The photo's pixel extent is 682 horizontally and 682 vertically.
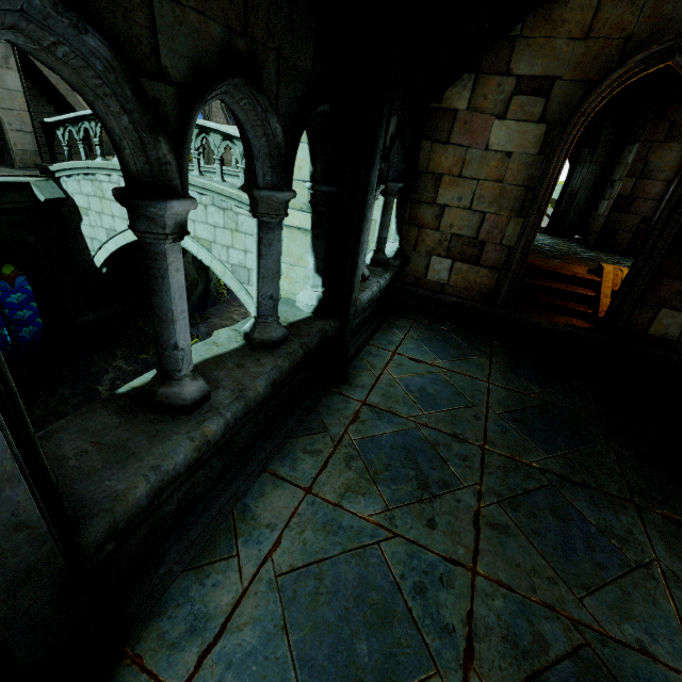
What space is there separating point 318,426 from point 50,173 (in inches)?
468

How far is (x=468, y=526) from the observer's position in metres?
2.77

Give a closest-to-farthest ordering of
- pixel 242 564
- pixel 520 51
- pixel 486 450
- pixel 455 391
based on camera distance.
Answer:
pixel 242 564
pixel 486 450
pixel 455 391
pixel 520 51

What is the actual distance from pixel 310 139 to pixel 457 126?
3.66 metres

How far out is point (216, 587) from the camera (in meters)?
2.18

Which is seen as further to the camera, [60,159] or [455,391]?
[60,159]

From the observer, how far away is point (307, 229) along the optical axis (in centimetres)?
350

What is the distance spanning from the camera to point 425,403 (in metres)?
4.13

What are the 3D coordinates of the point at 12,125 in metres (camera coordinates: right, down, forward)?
(-9.68, -6.35, 10.04)

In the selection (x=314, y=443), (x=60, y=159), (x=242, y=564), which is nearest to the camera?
(x=242, y=564)

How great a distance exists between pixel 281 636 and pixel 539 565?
6.34 feet

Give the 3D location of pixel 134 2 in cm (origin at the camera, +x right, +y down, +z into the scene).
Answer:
(-75, -123, 124)

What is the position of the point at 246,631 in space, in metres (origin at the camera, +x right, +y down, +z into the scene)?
(-0.55, 1.70, 2.00)

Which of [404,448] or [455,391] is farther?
[455,391]

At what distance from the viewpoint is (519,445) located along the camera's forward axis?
3.69 meters

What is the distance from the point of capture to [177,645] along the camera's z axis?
191 cm

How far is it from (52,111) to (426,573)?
18.1 meters

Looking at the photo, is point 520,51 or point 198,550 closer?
point 198,550

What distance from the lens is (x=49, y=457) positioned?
175cm

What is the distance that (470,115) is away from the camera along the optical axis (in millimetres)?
5340

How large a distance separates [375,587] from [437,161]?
601cm

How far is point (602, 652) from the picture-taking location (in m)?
2.14

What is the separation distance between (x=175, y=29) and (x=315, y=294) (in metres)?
2.43
